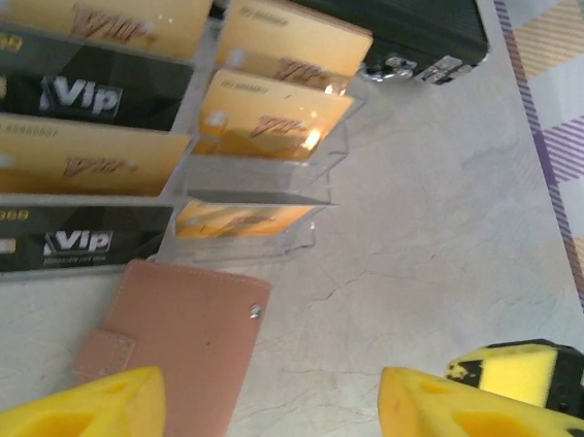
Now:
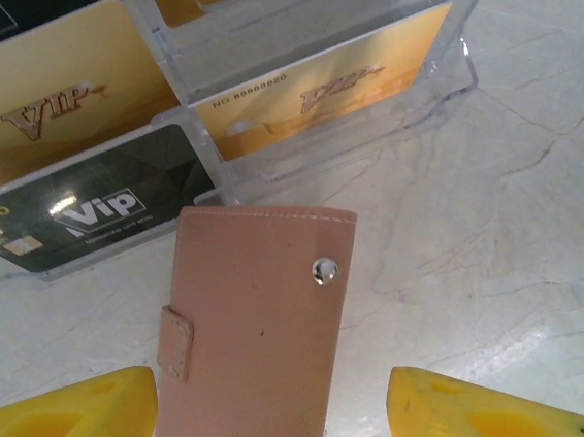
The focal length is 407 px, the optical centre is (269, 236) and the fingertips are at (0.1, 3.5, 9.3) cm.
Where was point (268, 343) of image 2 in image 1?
[212, 350]
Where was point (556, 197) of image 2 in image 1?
[332, 321]
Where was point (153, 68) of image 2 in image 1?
[169, 169]
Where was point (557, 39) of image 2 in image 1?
[343, 237]
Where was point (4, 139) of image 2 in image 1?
[48, 168]
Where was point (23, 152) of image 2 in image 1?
[47, 179]
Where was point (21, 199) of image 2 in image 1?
[45, 212]
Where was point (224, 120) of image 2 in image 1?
[192, 214]
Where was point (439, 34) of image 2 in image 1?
[302, 216]
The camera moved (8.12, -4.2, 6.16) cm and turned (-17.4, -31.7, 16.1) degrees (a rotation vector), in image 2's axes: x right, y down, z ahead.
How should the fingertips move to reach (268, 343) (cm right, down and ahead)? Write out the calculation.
Match in image 1: (212, 350)
Lens distortion: small
Without the rotation = (212, 350) rotated by (17.4, 31.7, -16.1) degrees = (463, 205)
Shift in x = 463 - 268 = 195 px
Pixels from centre = 463 - 269 = 194 px
Depth = (focal length * move right - pixels from centre * move ahead) / shift = (407 * 8.12 - 194 * 6.16) / 195 = (3304.84 - 1195.04) / 195 = 2109.8 / 195 = 10.8 cm
Right of the camera = (x - centre x) * depth / focal length = (268 - 269) * 10.8 / 407 = 0.0 cm
Down from the camera = (y - centre y) * depth / focal length = (343 - 236) * 10.8 / 407 = 2.8 cm
From the fingertips = (right, down, depth) - fingertips = (0.0, 2.8, 10.8) - (0.1, 3.5, 9.3) = (-0.1, -0.7, 1.5) cm
Would closing now pinch that exact spot? no
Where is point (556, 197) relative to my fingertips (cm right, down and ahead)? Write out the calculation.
Match in image 1: (332, 321)
Lens distortion: small
Without the rotation = (332, 321) rotated by (17.4, 31.7, -16.1) degrees = (623, 135)
Shift in x = 623 - 556 = 67 px
Pixels from centre = 623 - 269 = 354 px
Depth = (focal length * move right - pixels from centre * move ahead) / shift = (407 * 8.12 - 354 * 6.16) / 67 = (3304.84 - 2180.64) / 67 = 1124.2 / 67 = 16.8 cm
Right of the camera ~ 12.1 cm
Down from the camera ~ -1.6 cm
From the fingertips = (right, down, depth) - fingertips = (12.1, -1.6, 16.8) - (0.1, 3.5, 9.3) = (12.0, -5.1, 7.5) cm
Would closing now pinch that exact spot? no
